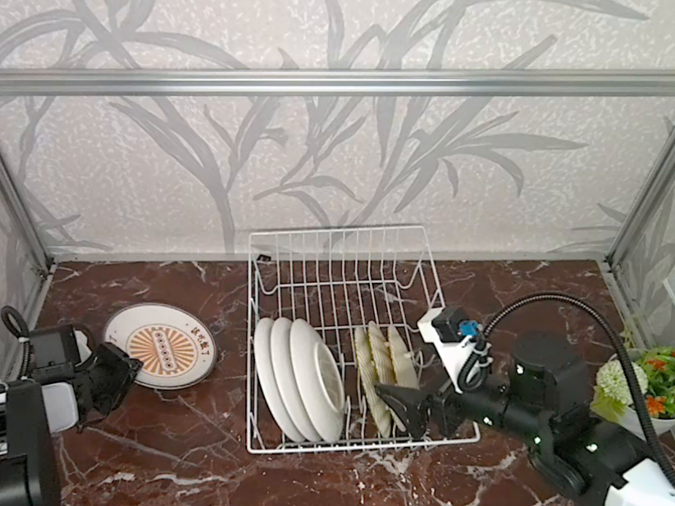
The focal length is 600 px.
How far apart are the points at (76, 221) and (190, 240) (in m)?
0.226
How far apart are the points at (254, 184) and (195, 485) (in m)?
0.561
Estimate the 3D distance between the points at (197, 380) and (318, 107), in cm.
50.7
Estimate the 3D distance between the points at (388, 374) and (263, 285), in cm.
37.9
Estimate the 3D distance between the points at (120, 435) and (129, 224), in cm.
44.5
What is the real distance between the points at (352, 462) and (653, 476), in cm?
48.7
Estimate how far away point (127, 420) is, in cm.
100.4
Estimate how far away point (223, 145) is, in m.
1.081
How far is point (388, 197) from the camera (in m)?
1.172
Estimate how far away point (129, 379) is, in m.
0.940
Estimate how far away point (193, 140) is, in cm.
107.0
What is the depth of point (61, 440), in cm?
97.7
